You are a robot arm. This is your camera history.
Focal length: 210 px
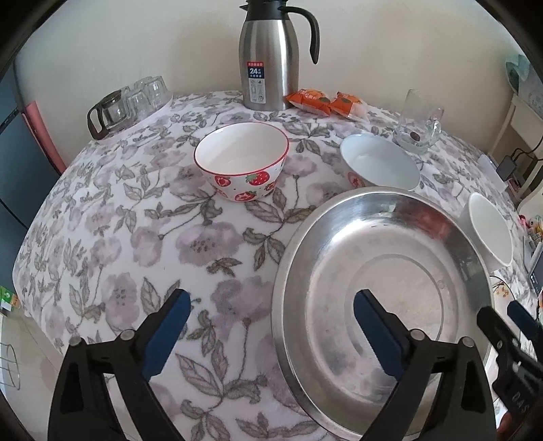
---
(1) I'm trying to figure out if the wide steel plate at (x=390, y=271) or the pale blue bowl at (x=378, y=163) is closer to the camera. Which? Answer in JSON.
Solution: {"answer": "wide steel plate"}
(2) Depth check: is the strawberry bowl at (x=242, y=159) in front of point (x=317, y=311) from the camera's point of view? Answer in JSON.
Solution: {"answer": false}
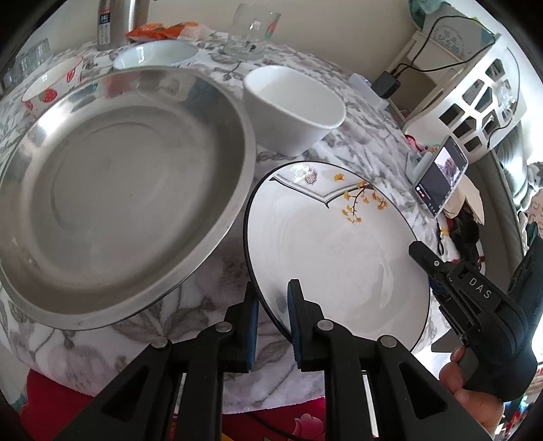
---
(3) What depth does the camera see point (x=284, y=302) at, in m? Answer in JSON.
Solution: {"answer_m": 0.125}
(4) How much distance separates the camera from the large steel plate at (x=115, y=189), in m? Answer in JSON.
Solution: {"answer_m": 0.120}
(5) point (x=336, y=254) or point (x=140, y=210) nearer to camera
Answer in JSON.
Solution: {"answer": "point (x=140, y=210)"}
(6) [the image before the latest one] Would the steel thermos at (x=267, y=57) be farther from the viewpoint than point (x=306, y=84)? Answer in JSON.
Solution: {"answer": false}
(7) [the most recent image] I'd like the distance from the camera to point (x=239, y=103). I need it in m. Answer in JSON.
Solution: {"answer_m": 0.139}
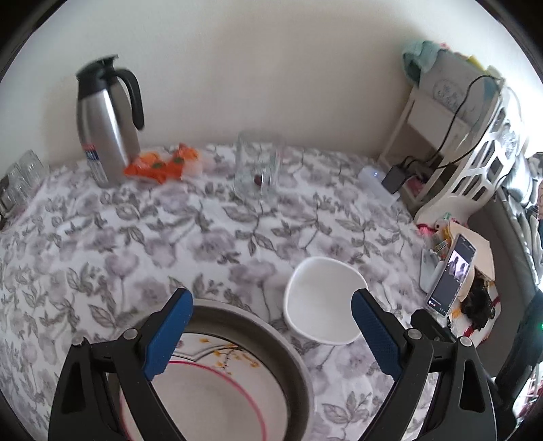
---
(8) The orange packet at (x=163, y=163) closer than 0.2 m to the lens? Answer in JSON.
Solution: {"answer": false}
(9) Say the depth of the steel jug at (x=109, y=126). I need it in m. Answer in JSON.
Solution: {"answer_m": 0.255}
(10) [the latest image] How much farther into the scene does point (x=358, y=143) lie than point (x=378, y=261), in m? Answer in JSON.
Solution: {"answer_m": 0.209}
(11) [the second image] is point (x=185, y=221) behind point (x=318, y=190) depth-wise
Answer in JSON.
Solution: {"answer": false}
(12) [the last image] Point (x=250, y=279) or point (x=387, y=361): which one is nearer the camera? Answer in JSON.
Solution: {"answer": "point (x=387, y=361)"}
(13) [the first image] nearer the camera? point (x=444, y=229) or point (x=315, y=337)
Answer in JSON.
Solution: {"answer": "point (x=315, y=337)"}
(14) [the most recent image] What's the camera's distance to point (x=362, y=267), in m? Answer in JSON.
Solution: {"answer_m": 0.333}
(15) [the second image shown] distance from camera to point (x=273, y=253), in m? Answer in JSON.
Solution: {"answer_m": 0.150}
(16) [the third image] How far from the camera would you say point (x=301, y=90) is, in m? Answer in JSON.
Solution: {"answer_m": 0.413}
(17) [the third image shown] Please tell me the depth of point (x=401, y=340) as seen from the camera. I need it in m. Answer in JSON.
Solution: {"answer_m": 0.063}
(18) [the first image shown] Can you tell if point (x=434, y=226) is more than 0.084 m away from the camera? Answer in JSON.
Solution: {"answer": true}
